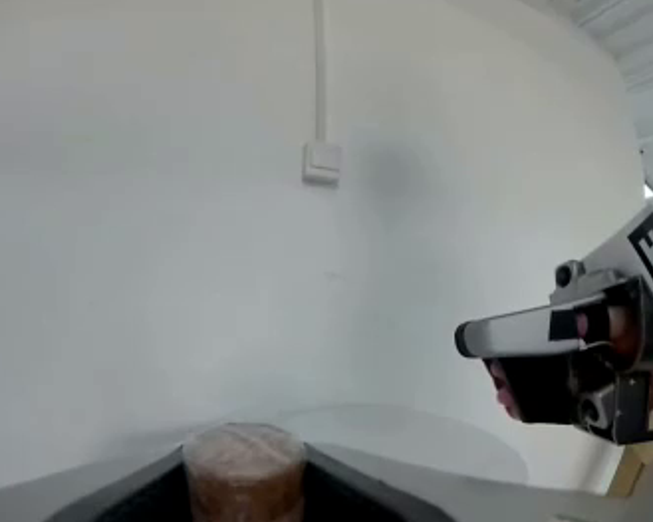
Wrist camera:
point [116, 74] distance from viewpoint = 58.0 cm
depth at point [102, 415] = 51.9 cm
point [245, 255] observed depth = 66.1 cm
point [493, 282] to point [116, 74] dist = 118.3 cm
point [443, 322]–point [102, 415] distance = 92.8 cm
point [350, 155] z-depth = 76.2 cm
